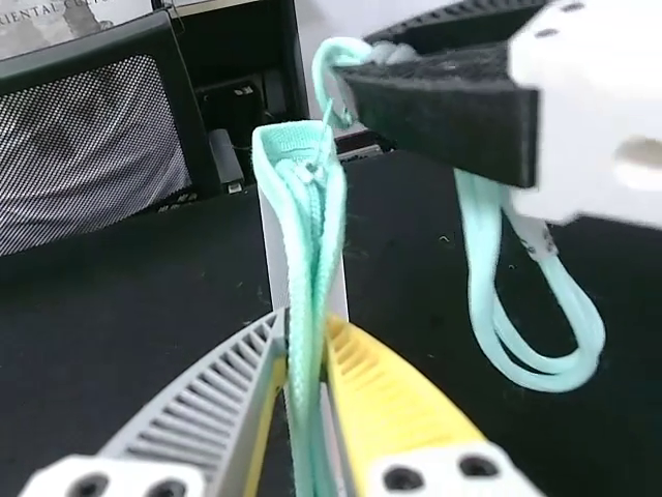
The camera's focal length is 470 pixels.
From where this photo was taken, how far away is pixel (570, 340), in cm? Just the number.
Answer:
33.1
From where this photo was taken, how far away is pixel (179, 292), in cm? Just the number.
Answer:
40.1
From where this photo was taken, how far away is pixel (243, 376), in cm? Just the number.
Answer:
10.3
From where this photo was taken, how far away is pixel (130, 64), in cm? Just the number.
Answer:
59.4
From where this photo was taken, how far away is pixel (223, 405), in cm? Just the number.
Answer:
9.3
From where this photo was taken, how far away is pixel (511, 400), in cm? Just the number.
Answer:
30.3
